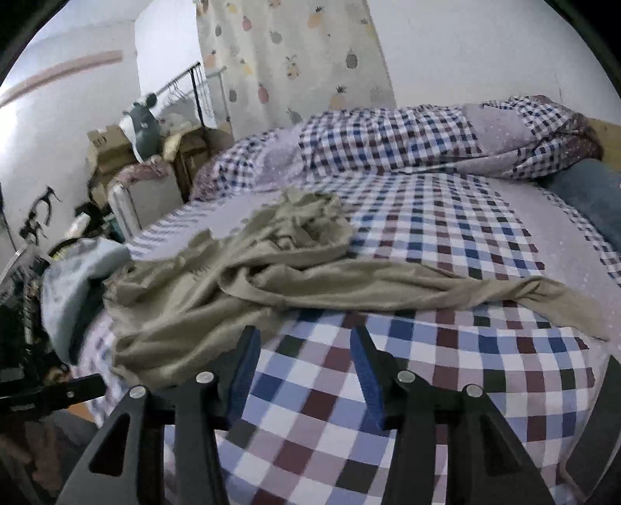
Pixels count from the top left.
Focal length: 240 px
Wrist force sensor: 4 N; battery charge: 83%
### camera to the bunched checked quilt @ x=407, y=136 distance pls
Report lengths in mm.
About 654 mm.

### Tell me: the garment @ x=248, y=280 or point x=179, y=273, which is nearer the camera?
The garment @ x=248, y=280.

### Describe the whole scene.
This is a bedroom with a bed covered in checked bedding, and a rumpled khaki garment is spread across it. Two dark grippers reach in from the bottom of the view. Behind the bed are pale walls, a fruit-patterned curtain, and a pile of boxes and other belongings with a grey and white plush toy on top.

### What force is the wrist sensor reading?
4 N

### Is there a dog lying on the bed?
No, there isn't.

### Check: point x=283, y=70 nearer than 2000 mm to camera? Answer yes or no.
Yes.

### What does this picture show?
A crumpled khaki garment lies on a bed with checked bedding, with two dark grippers in the foreground.

